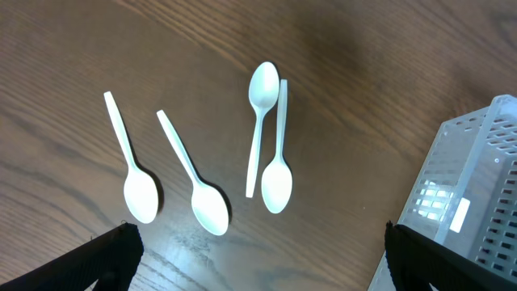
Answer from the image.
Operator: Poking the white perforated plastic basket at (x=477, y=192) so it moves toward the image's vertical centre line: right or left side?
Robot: right
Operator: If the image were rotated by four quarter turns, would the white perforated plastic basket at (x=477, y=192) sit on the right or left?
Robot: right
